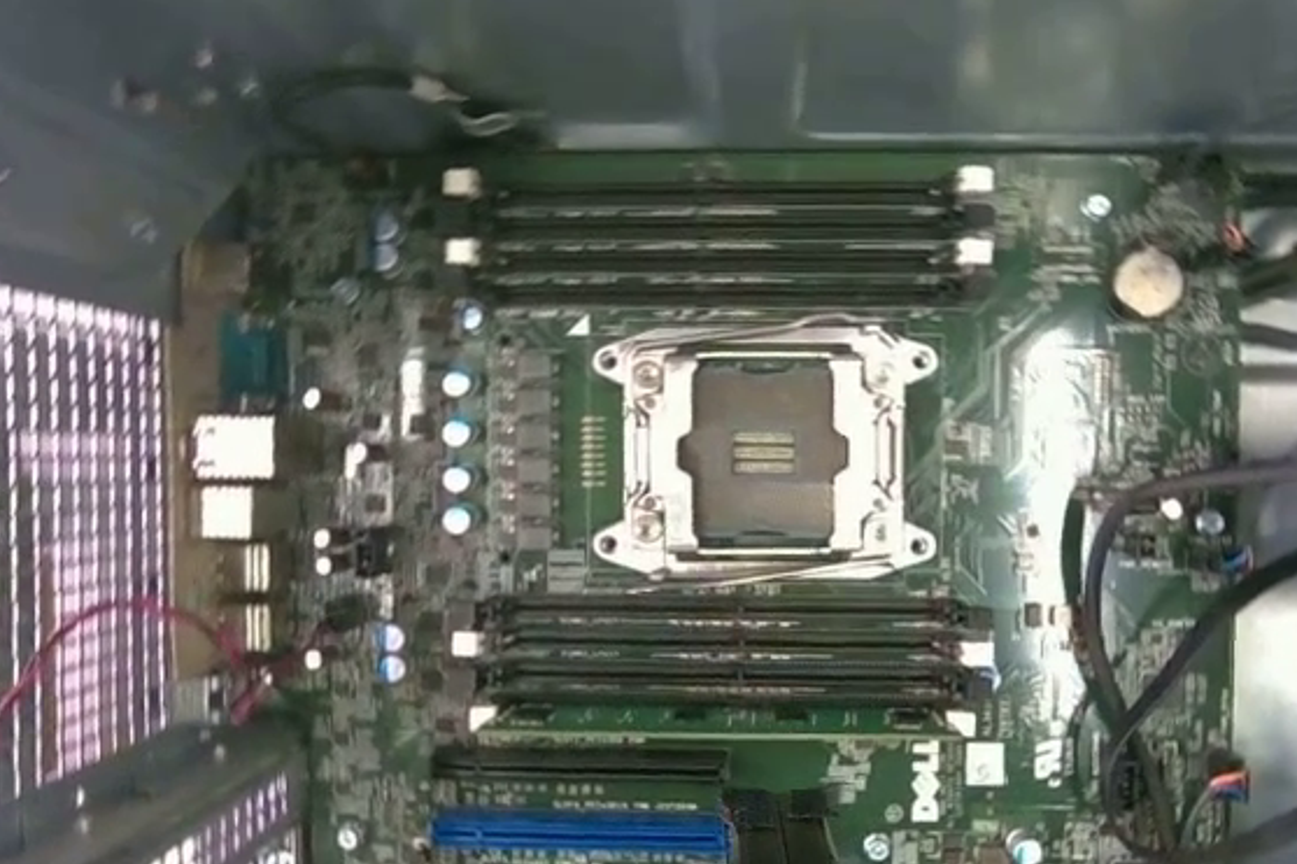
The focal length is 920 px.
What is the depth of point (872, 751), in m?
0.280
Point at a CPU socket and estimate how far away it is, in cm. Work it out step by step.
Pixel: (762, 427)
Opposite edges: (625, 450), (902, 450)
Size in the image = 902 − 625 = 277 px
True size ≈ 8.3 cm
Depth = focal length × true size / size in the image = 920 × 8.3 / 277 = 27.6 cm
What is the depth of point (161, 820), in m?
0.219
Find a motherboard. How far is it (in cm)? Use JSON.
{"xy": [690, 462], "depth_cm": 27.7}
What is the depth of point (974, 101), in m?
0.244
